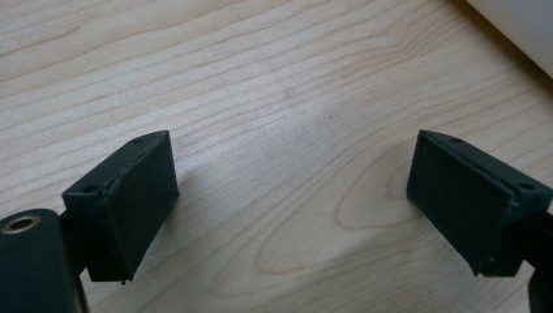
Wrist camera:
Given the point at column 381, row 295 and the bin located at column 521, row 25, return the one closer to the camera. the point at column 381, row 295
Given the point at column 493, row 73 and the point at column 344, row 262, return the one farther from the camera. the point at column 493, row 73
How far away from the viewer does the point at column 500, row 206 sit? about 2.4 in
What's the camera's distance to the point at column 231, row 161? about 4.1 in
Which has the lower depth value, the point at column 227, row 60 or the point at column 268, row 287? the point at column 268, row 287
